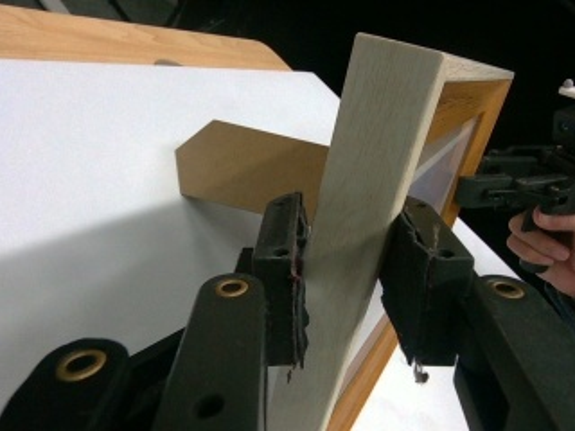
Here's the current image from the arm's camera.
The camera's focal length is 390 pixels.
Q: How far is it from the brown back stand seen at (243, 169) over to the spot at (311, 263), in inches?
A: I get 6.8 in.
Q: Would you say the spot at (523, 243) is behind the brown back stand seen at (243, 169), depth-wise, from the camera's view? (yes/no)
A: Yes
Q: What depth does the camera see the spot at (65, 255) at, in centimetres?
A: Estimated at 20.8 cm.
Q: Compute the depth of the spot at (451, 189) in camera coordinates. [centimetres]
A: Around 27.9 cm.
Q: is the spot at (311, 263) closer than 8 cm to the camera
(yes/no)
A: No
